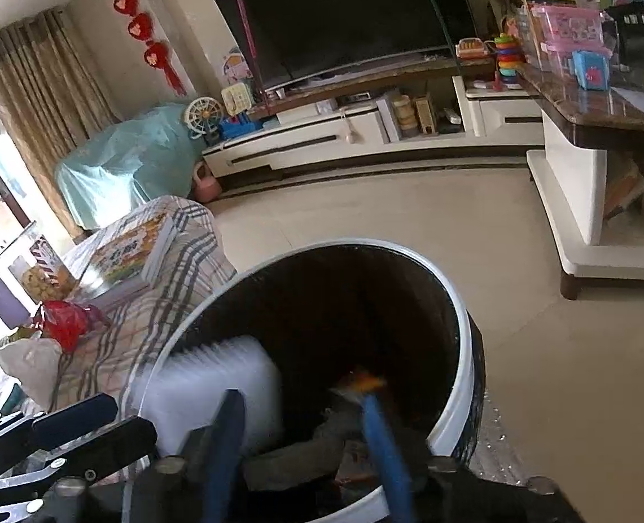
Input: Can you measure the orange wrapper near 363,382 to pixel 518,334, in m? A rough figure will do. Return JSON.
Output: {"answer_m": 0.59}
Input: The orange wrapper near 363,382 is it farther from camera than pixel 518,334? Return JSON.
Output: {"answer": false}
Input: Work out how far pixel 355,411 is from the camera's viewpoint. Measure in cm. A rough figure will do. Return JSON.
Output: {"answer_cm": 26}
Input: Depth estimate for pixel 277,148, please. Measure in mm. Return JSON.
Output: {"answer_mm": 1810}
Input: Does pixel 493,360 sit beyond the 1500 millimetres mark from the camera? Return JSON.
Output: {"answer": false}
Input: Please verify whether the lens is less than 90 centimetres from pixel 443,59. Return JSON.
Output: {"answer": false}
